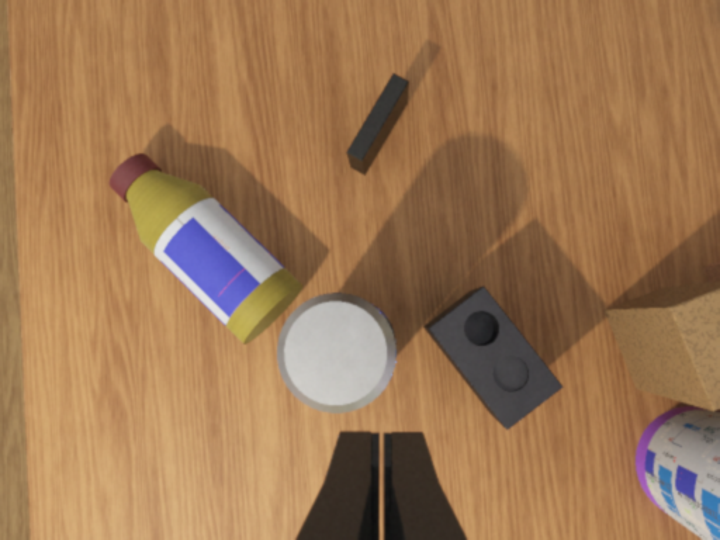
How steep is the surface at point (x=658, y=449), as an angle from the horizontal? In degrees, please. 90°
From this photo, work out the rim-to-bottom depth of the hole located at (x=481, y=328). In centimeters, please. 2.1 centimeters
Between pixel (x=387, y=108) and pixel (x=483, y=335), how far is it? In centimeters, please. 14.4 centimeters
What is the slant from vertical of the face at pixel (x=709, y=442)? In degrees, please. 0°
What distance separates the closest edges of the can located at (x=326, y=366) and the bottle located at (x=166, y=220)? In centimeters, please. 1.9 centimeters
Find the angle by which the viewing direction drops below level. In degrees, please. 85°
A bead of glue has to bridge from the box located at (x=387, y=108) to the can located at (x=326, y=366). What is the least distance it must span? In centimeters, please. 8.1 centimeters
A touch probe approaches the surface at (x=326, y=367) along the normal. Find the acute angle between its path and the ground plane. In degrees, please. 90°
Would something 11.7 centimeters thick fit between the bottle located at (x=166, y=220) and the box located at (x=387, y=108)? no
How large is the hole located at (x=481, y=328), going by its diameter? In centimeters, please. 1.9 centimeters
